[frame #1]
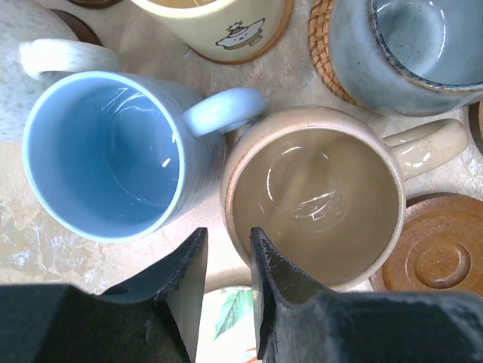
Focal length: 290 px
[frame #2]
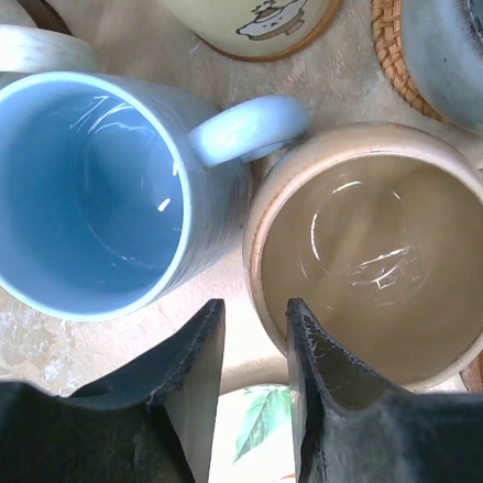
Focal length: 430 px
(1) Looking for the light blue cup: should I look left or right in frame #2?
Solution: Left
